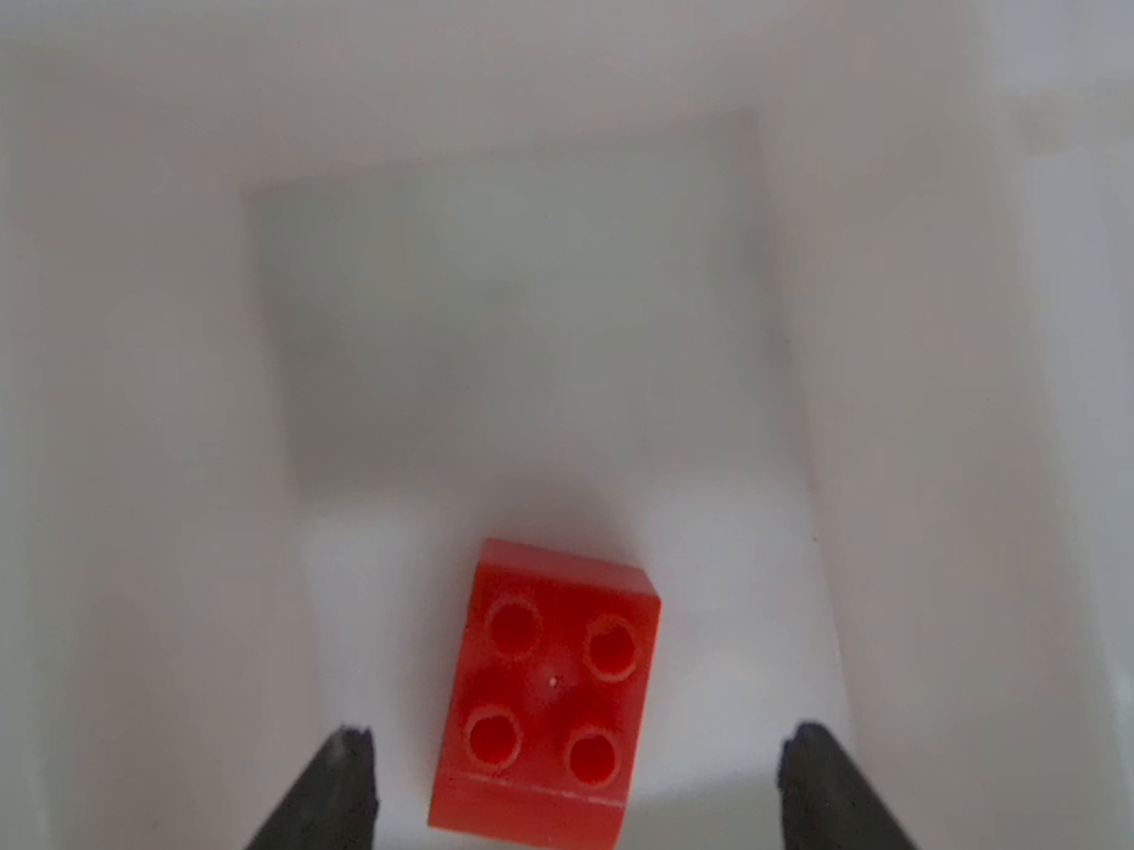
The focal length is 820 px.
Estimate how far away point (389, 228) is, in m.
0.157
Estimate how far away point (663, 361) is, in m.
0.158
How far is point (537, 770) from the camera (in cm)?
13.4
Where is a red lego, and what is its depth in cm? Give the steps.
Position in the image: (534, 769)
Edges: (454, 681), (641, 717)
Apparent span = sqrt((641 - 454)^2 + (717 - 681)^2) = 190 px
Physical span ≈ 3.1 cm
Depth = focal length * physical span / apparent span = 820 * 3.1 / 190 = 13.4 cm
